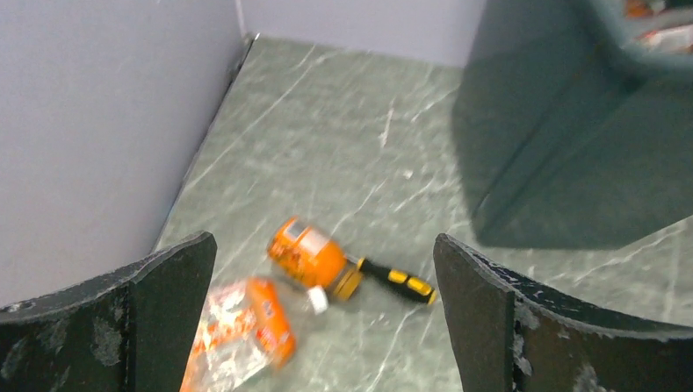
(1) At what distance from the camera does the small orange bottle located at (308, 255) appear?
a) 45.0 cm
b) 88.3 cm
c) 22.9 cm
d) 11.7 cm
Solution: a) 45.0 cm
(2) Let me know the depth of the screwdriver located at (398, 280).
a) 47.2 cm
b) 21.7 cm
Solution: a) 47.2 cm
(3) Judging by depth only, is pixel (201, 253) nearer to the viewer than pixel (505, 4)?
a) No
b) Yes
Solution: b) Yes
